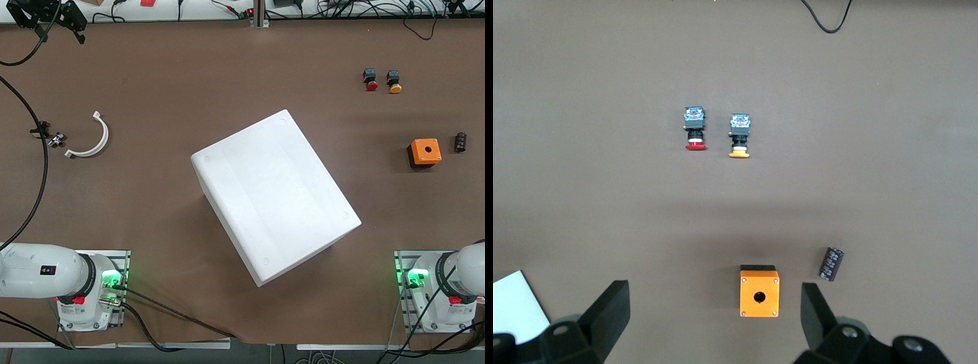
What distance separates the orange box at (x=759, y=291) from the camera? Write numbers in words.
five hundred forty-three millimetres
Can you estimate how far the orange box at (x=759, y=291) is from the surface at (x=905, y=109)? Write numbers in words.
four hundred fifty-one millimetres
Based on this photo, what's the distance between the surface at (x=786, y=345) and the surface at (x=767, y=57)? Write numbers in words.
five hundred ninety millimetres
